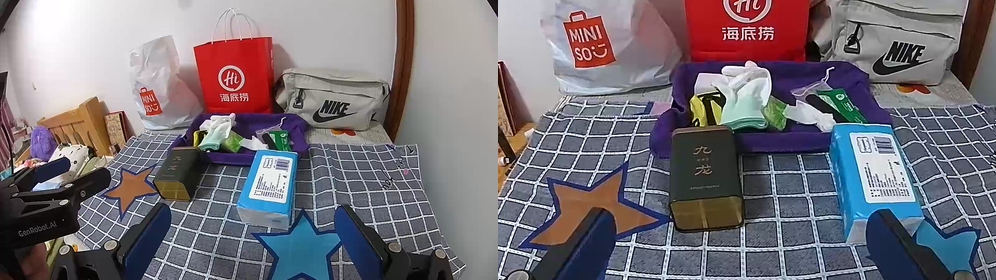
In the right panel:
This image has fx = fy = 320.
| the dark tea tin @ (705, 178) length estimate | 13 centimeters |
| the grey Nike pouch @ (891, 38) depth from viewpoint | 56 centimeters |
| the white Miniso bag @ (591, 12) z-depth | 45 centimeters |
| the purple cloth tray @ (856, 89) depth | 56 centimeters |
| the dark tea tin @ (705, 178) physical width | 8 centimeters |
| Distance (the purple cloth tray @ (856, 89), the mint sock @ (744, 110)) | 24 centimeters |
